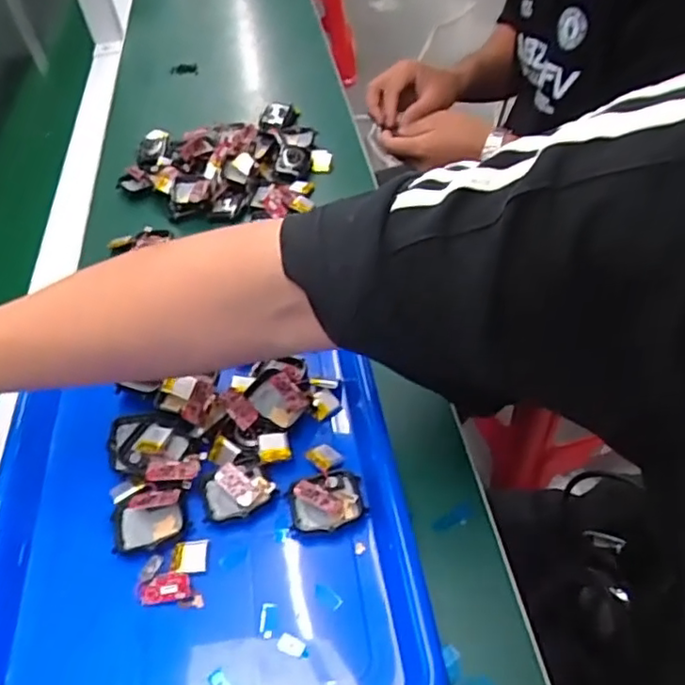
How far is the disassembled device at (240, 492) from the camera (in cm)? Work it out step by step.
Opposite edges: (203, 489), (276, 489)
Real size: about 4.6 cm
Apparent size = 276 - 203 = 73 px
Focal length: about 620 px
Distance = focal length * real size / apparent size = 620 * 4.6 / 73 = 39.1 cm
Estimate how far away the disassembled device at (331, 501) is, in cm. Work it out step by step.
Opposite edges: (290, 506), (365, 506)
Real size: about 4.6 cm
Apparent size = 365 - 290 = 75 px
Distance = focal length * real size / apparent size = 620 * 4.6 / 75 = 38.0 cm
